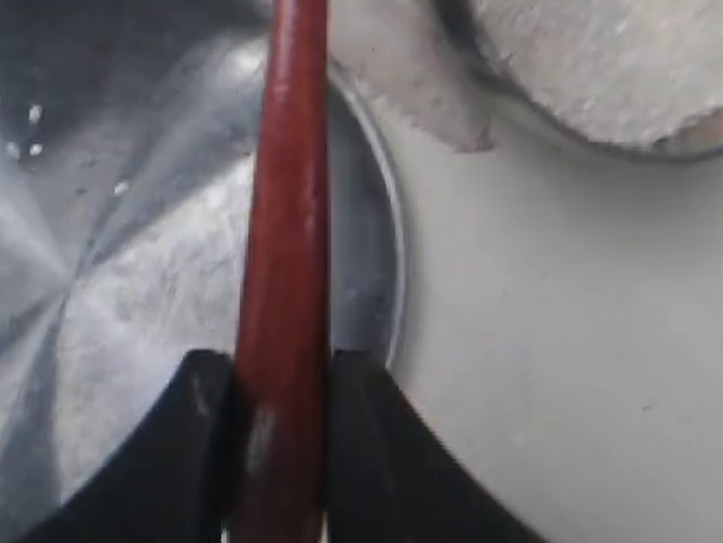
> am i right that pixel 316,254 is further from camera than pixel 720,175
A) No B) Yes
A)
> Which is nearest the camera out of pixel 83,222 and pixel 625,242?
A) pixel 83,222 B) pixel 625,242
A)
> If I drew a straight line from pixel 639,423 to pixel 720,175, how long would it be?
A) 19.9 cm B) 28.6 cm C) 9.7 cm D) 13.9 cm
C)
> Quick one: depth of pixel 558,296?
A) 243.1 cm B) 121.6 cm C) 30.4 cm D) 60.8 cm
C)
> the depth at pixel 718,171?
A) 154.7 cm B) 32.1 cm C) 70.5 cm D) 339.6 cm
B)
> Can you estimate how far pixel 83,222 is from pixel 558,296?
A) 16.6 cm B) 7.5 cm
A)
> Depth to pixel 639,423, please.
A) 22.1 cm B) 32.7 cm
B)
